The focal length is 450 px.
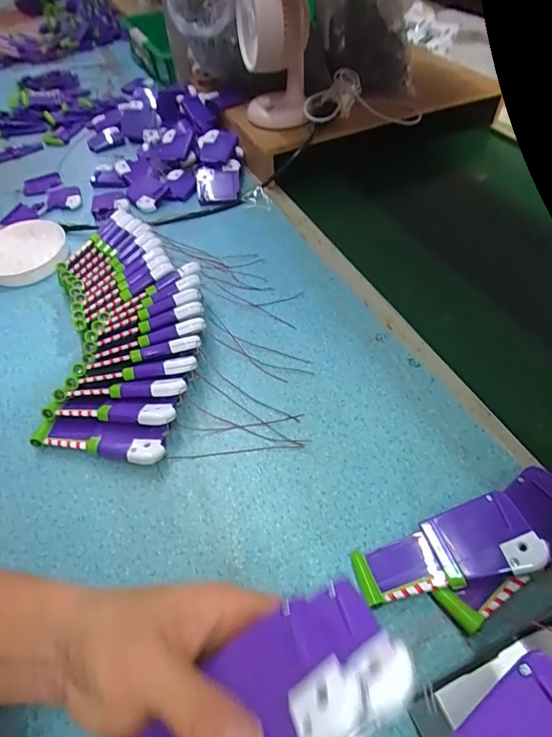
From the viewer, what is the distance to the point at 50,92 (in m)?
0.96

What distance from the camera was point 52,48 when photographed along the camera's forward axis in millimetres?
1291

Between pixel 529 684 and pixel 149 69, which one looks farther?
pixel 149 69

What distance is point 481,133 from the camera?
0.75 m

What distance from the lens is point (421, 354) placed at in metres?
0.46

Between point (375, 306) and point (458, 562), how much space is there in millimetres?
276

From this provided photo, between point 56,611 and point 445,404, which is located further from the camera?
point 445,404

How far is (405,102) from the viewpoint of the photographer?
70.2 centimetres

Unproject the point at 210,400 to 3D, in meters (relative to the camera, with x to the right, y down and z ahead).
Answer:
(-0.063, 0.031, 0.430)

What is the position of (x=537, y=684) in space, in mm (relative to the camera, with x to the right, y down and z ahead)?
(89, 108, 162)

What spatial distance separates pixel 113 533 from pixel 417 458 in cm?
25.4

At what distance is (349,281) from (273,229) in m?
0.14

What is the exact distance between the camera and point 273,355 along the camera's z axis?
18.17 inches

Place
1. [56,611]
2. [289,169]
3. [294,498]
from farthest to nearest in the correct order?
[289,169] > [294,498] > [56,611]

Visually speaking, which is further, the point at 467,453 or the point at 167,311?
the point at 167,311

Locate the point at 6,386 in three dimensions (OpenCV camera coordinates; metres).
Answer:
(-0.276, 0.018, 0.455)

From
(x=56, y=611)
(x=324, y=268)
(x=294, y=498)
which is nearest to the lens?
(x=56, y=611)

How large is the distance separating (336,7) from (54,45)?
1059mm

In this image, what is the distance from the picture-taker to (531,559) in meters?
0.30

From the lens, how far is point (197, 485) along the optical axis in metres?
0.38

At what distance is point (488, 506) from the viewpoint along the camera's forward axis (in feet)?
1.06

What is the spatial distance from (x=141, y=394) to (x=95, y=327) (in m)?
0.10

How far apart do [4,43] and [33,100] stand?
1.671 ft
